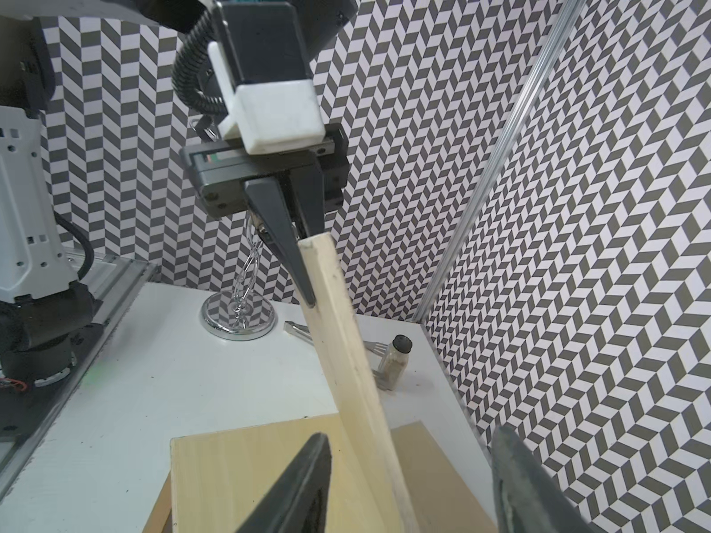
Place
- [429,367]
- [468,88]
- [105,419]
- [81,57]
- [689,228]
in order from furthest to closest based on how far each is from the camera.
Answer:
[429,367], [468,88], [81,57], [105,419], [689,228]

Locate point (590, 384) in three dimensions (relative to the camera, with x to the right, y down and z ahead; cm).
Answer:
(38.6, 18.0, 45.6)

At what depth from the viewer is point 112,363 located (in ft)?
1.705

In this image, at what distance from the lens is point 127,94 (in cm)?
59.8

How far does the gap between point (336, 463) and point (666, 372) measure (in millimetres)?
458

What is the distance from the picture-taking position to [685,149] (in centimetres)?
39.4

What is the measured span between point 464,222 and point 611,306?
430mm

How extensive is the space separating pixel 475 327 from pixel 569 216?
0.313m

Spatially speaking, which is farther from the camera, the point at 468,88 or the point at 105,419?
the point at 468,88

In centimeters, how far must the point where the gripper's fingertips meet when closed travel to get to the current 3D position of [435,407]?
67.5

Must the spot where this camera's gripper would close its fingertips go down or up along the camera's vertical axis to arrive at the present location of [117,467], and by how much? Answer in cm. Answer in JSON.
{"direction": "down", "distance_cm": 19.0}

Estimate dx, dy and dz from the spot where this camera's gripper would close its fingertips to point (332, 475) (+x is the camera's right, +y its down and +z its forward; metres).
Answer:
(-0.034, 0.133, 0.191)

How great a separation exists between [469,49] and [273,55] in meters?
0.704

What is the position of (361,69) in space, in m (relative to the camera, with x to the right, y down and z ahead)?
(0.015, -0.392, 0.648)

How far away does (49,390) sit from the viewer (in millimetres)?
448

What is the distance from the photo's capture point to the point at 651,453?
14.68 inches

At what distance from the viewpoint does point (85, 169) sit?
647 mm

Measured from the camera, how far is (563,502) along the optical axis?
5.8 centimetres

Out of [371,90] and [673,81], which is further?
[371,90]

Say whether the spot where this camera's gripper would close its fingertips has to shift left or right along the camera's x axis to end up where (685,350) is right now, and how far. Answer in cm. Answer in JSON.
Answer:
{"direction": "right", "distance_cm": 43.0}

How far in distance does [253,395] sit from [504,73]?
2.787ft

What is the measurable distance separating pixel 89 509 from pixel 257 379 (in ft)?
0.861

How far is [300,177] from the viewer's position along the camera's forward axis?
0.208 m

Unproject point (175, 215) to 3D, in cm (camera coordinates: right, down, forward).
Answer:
(-40.1, -10.7, 71.1)

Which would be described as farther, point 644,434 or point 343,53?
point 343,53

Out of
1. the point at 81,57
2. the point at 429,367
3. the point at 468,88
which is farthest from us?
the point at 429,367

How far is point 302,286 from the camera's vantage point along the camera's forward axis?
0.191m
